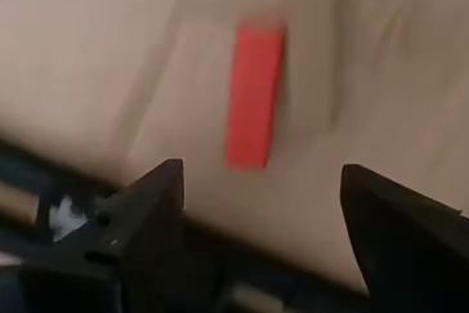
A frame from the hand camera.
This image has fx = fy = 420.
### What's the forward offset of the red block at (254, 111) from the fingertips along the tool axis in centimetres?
Approx. 10.0 centimeters.

